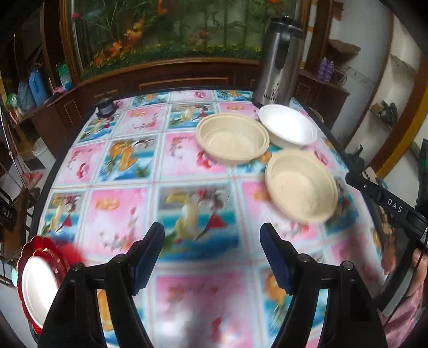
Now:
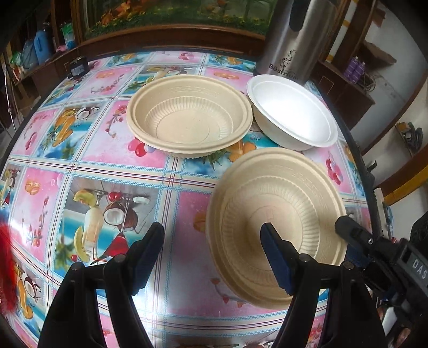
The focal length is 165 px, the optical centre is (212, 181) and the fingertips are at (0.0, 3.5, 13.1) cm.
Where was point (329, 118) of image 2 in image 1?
[310, 124]
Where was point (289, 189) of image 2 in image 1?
[298, 173]
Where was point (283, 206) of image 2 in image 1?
[298, 184]
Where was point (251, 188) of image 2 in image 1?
[279, 176]
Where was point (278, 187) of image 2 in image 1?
[292, 173]
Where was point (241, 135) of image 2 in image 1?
[266, 147]
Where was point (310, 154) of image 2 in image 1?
[303, 150]
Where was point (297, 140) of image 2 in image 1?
[293, 144]
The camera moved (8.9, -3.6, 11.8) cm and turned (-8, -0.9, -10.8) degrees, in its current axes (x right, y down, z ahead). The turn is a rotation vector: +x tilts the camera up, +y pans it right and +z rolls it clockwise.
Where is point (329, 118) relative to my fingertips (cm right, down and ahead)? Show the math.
Match in image 1: (310, 124)
Lens distortion: too large to triangulate
Depth by eye ≈ 19.5 cm
Right of the camera ≈ 18.2 cm
Down from the camera ≈ -9.7 cm
Offset = (right, down, depth) - fingertips = (18.2, -9.7, 19.5) - (0.0, 3.5, 13.1) = (18.2, -13.2, 6.4) cm
Between the fingers? no
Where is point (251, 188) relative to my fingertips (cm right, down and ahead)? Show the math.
Match in image 1: (279, 176)
Lens distortion: too large to triangulate
Depth by eye ≈ 16.5 cm
Right of the camera = (x - centre x) · depth / focal length = (251 - 212) · 16.5 / 165 = 3.9 cm
Down from the camera = (y - centre y) · depth / focal length = (188 - 181) · 16.5 / 165 = 0.7 cm
Offset = (right, down, depth) - fingertips = (3.9, 0.7, 16.5) - (0.0, 3.5, 13.1) = (3.9, -2.8, 3.4) cm
Between the fingers? no
